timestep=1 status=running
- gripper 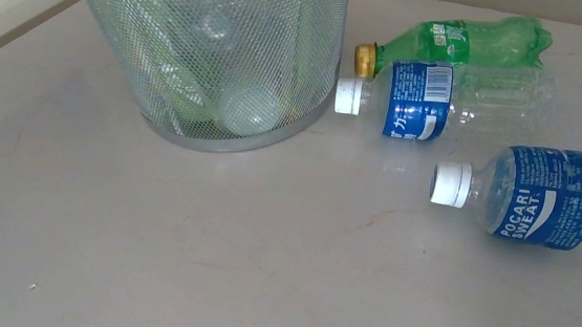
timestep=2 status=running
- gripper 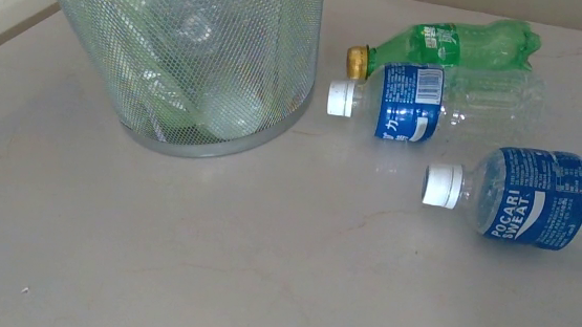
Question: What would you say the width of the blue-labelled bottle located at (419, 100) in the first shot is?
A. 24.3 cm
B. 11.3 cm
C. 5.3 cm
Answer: C

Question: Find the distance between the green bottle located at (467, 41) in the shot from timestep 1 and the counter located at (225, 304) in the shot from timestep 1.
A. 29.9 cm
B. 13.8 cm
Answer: A

